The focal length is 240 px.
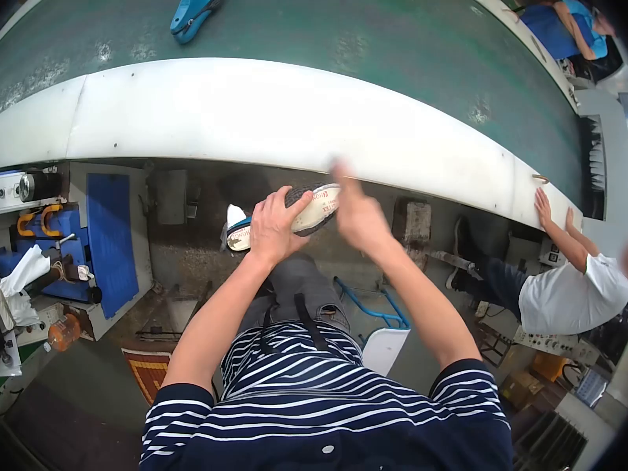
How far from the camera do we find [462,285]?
4.856 feet

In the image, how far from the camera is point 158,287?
112.7 cm

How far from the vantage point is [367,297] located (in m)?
1.359

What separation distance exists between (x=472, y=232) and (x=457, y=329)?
59.16 inches

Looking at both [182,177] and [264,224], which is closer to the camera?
[264,224]

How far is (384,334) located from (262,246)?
0.795 metres

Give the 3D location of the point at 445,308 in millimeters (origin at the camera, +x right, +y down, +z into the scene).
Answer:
(210, 117, 331)

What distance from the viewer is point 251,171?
1185 millimetres

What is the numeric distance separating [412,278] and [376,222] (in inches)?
4.25

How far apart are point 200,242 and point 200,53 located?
38.17 inches

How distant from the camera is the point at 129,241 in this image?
86.0 centimetres

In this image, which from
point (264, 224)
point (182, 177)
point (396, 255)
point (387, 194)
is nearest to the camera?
point (396, 255)

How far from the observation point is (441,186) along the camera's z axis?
1.900ft

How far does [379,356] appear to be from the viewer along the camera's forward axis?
0.991m

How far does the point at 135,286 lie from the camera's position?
2.914 feet

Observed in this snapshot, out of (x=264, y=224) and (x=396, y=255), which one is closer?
(x=396, y=255)

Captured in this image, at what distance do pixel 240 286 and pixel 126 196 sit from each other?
893mm

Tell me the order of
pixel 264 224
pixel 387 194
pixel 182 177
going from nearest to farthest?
pixel 264 224 < pixel 182 177 < pixel 387 194

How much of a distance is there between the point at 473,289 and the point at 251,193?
157.6 cm

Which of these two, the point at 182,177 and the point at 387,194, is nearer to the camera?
the point at 182,177

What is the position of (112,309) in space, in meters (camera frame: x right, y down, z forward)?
(-0.808, 0.304, 0.687)

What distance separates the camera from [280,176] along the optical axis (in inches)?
49.21

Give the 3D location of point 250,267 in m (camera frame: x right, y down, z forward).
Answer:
(-0.108, 0.055, 0.399)
